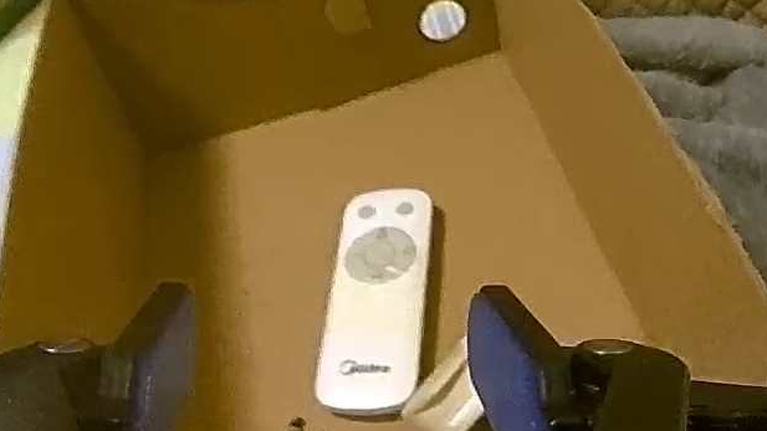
the white remote seen at (376, 299) width estimate (centimeters): 4.3
the white remote seen at (376, 299) z distance from camera (centimeters): 38.9
